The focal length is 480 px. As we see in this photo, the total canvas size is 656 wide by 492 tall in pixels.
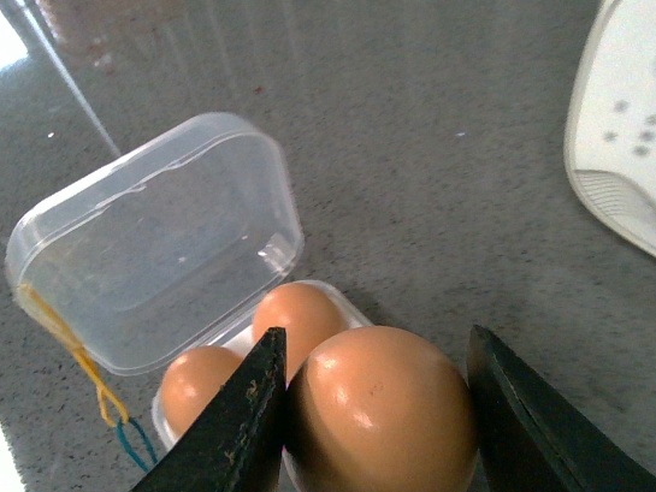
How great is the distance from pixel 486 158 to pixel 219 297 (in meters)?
0.20

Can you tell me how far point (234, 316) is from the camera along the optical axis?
240 mm

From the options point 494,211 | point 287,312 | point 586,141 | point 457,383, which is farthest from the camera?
point 494,211

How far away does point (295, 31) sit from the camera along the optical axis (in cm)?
50.6

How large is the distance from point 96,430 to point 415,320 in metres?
0.18

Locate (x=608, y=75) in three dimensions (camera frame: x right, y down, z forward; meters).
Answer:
(0.119, -0.073, 0.200)

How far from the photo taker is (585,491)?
61 mm

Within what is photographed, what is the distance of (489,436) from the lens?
0.277 feet

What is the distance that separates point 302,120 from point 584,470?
1.192 feet

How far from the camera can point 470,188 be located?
1.014 feet

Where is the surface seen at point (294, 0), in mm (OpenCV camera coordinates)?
(-40, -292, 561)

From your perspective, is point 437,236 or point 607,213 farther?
point 437,236

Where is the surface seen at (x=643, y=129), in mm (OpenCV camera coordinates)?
(134, -50, 200)

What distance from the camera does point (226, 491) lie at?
6.1 centimetres

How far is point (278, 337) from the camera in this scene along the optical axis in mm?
90

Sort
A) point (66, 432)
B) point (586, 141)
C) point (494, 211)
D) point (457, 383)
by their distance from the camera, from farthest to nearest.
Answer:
point (494, 211) → point (66, 432) → point (586, 141) → point (457, 383)

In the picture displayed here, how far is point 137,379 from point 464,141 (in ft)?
0.86

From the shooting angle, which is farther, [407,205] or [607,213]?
[407,205]

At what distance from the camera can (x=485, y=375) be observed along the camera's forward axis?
0.09 m

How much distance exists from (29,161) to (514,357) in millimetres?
485

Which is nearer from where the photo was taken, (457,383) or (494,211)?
(457,383)

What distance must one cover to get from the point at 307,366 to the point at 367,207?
0.742 ft

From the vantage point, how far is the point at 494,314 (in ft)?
0.81
